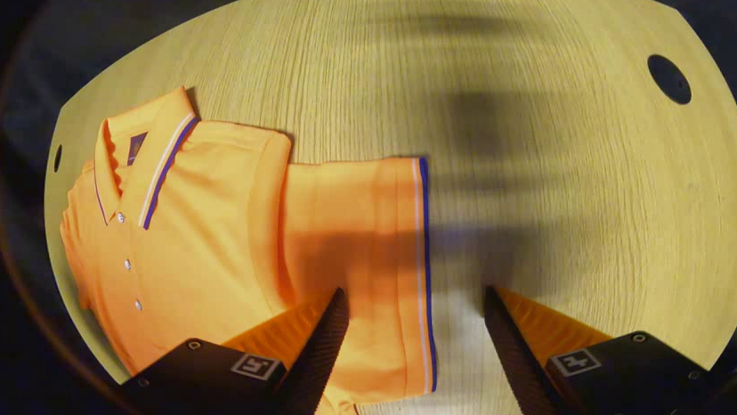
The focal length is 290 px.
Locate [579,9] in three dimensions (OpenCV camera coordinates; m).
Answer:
(0.177, -0.190, 0.137)

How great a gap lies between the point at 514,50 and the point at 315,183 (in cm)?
16.2

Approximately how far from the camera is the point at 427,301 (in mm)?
143

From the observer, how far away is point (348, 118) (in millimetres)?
160

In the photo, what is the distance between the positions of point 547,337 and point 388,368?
0.305 feet

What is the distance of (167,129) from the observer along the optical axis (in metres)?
0.166

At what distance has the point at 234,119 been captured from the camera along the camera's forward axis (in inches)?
6.80

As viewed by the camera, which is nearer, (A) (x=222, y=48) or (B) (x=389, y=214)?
(B) (x=389, y=214)

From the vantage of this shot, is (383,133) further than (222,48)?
No

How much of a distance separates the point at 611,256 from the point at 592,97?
12.0 cm

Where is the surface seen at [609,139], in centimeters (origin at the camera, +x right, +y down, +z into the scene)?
(15.3, -4.5, 13.1)

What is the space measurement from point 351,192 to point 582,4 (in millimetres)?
273

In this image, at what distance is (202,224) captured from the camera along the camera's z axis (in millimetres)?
161

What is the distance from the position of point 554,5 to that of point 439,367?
1.032 ft

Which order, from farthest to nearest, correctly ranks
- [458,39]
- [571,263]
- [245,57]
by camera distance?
[245,57] > [458,39] > [571,263]

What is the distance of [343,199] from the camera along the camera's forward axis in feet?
0.503

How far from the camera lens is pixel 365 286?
0.485 feet

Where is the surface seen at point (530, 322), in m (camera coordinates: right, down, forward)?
(0.065, 0.058, 0.099)

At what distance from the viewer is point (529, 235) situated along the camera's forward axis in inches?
5.43

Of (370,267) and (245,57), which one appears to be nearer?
(370,267)

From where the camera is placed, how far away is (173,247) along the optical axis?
0.164 meters

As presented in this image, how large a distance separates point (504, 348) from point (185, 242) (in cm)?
19.3

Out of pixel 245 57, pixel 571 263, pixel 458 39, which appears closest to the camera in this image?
pixel 571 263
